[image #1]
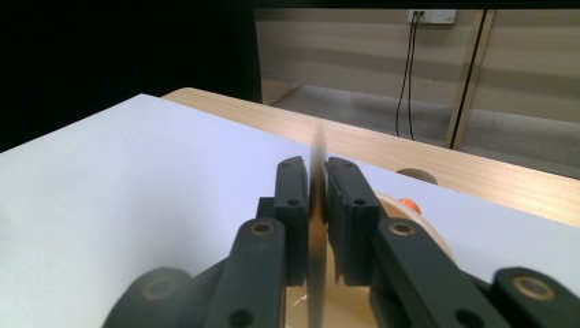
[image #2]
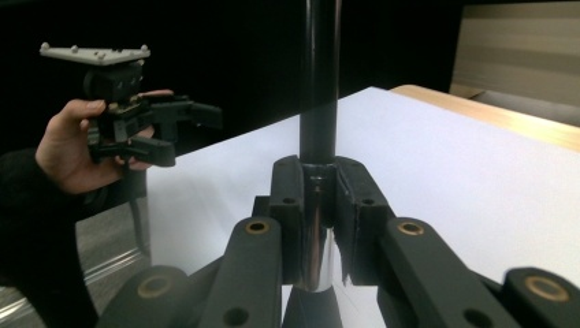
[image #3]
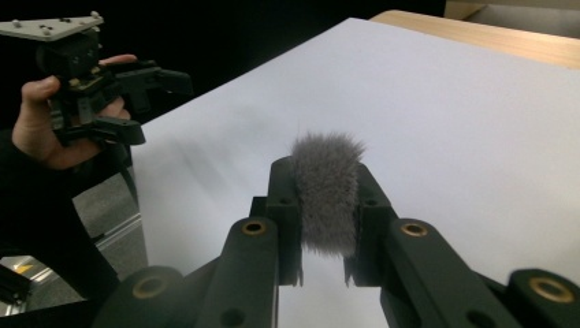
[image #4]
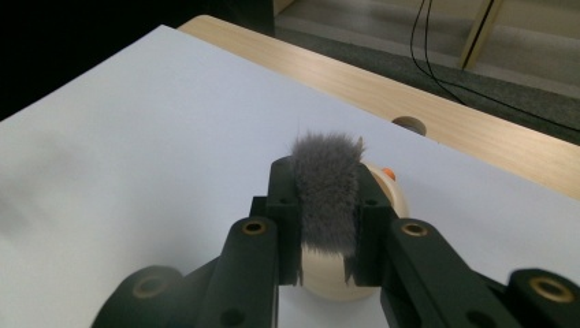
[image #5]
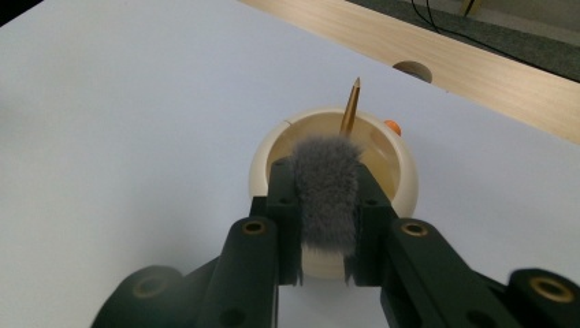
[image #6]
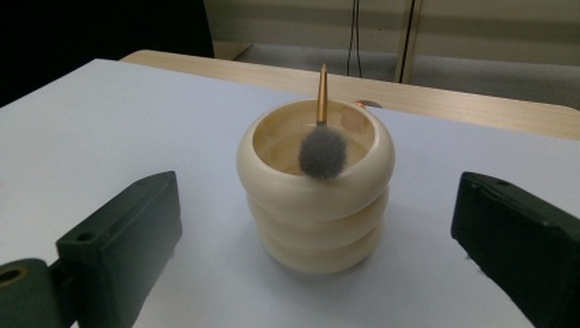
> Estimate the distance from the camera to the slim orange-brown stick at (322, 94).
21.4 centimetres
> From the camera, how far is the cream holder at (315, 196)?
16.2 centimetres
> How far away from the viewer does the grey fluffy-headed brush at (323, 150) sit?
13.9 centimetres
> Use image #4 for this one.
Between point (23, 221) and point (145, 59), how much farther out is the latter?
18.7 centimetres
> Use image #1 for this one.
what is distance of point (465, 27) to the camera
113.6 centimetres
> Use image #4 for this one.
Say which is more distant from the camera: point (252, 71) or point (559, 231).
Point (252, 71)
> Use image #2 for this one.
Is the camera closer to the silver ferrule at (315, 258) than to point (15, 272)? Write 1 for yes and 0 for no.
1
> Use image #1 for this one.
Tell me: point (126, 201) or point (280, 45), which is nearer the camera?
Point (126, 201)
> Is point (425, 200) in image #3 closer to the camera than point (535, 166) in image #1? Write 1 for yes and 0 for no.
1
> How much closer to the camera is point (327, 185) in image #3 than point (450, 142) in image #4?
31.0 centimetres
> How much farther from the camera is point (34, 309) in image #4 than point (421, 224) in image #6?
5.5 centimetres
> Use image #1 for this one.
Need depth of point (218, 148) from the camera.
40.3 centimetres
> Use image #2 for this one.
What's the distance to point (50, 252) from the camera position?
39.7 centimetres
